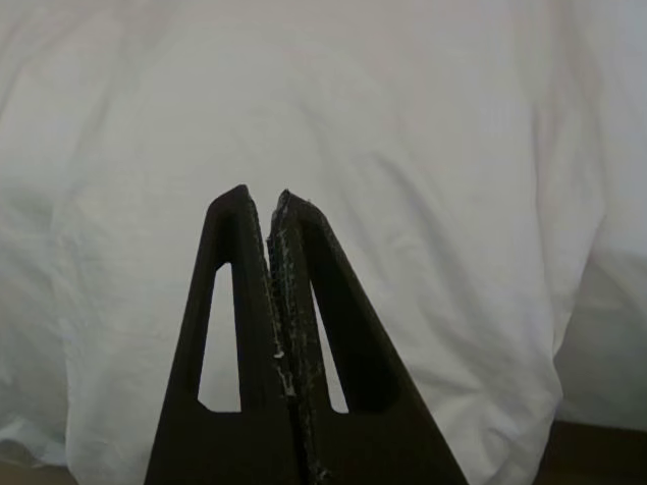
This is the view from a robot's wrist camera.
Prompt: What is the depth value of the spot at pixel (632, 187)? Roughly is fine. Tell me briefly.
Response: 514 millimeters from the camera.

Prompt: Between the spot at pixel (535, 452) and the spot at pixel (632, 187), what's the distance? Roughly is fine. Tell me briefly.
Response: About 201 millimeters apart.

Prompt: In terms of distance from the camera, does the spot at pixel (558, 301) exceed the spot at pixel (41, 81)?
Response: nope

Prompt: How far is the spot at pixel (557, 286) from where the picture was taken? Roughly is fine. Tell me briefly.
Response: About 459 millimeters.

